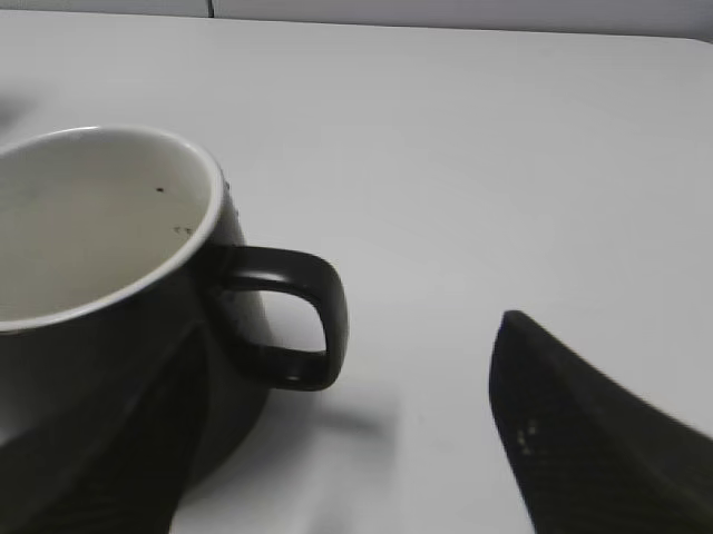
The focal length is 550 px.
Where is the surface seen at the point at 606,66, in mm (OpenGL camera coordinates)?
(164, 120, -366)

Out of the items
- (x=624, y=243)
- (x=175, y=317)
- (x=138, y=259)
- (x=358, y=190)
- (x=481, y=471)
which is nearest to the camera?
(x=175, y=317)

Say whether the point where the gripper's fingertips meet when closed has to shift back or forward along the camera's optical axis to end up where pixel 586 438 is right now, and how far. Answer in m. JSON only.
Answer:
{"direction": "back", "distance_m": 0.040}

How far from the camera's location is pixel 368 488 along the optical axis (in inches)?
6.61

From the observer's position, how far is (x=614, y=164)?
28.8 centimetres

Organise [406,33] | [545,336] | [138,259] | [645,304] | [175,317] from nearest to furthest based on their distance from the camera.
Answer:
1. [545,336]
2. [175,317]
3. [138,259]
4. [645,304]
5. [406,33]

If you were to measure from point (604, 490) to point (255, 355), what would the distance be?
0.109m

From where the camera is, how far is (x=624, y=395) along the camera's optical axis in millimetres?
87

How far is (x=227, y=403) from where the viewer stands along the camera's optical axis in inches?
6.26

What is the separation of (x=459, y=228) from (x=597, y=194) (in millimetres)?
75

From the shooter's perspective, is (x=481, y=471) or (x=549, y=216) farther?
(x=549, y=216)

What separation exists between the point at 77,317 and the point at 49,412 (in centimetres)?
2.9

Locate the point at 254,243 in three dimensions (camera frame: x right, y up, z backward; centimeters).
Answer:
(-4.7, 0.2, -24.6)

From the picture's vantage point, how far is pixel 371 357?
0.202 meters

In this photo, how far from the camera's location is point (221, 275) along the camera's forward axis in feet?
0.451

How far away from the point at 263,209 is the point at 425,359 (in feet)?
0.364

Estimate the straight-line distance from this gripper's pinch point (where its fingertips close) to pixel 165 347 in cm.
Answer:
4.0

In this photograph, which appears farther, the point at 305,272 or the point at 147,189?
the point at 147,189

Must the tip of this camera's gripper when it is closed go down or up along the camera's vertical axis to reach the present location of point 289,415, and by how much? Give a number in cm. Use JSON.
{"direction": "down", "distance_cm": 3.2}

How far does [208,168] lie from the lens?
149 mm

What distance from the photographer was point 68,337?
11.5 centimetres

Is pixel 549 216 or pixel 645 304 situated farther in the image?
pixel 549 216

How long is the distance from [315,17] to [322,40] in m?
0.036

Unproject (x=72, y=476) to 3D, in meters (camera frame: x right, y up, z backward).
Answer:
(-0.034, -0.028, -0.066)

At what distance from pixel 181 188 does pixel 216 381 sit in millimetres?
61

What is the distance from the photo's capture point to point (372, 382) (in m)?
0.195

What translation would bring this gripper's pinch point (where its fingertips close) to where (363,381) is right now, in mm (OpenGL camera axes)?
(3, -22, -74)
